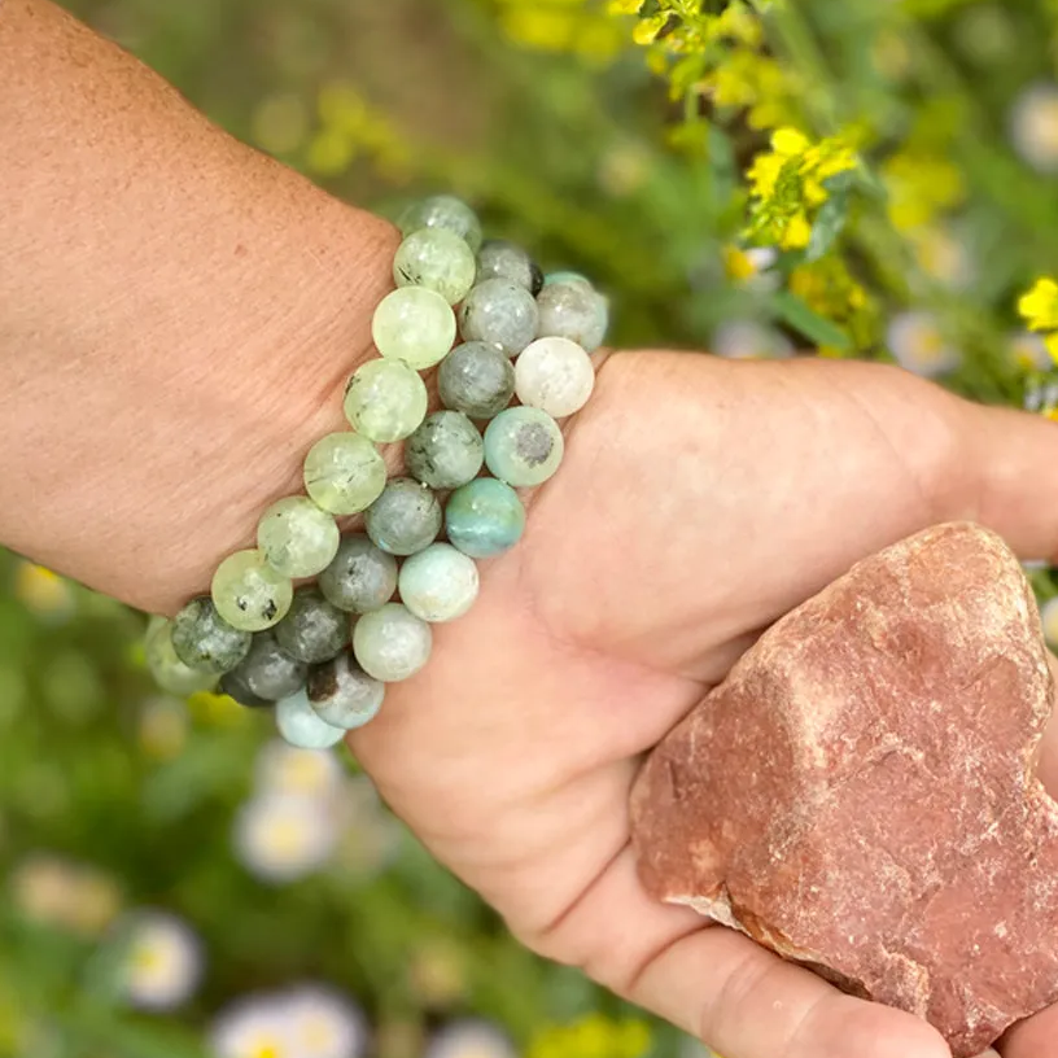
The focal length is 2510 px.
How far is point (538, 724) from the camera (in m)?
0.35
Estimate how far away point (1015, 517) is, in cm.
35.0
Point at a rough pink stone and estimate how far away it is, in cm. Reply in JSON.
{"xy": [888, 795], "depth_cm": 32.5}
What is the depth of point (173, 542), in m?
0.35
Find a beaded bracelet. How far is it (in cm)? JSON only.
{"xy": [406, 512], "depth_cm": 33.4}
